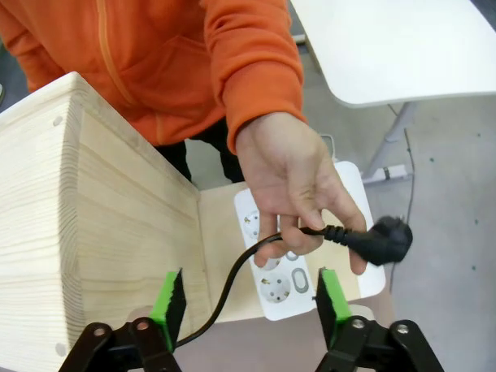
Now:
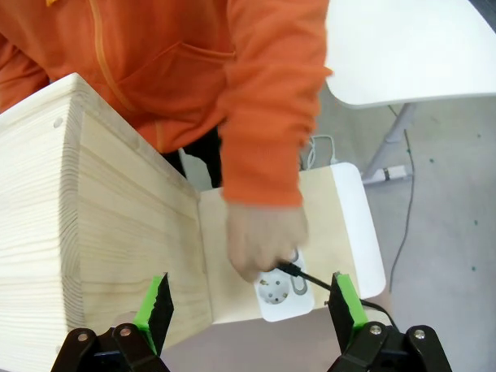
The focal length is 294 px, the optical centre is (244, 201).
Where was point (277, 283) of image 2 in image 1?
[279, 281]
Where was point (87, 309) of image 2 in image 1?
[86, 307]
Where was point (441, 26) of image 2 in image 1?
[441, 25]
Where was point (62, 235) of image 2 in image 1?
[61, 233]
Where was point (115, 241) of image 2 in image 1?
[115, 239]
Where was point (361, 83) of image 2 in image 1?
[360, 82]
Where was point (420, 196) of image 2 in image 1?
[420, 195]
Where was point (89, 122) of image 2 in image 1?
[89, 120]
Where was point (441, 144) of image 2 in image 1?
[441, 144]
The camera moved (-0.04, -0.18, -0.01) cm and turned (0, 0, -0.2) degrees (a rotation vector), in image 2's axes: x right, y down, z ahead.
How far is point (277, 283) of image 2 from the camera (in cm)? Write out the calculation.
In image 1: (279, 281)
Lens distortion: small
Corrected for the turn = (279, 281) rotated by (0, 0, 0.2) degrees = (279, 281)
Shift in x = 279 - 277 = 2 px, too small to triangulate
Depth ≈ 35.4 cm
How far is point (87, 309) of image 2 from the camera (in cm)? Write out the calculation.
In image 1: (86, 307)
Lens distortion: too large to triangulate
Depth ≈ 14.7 cm
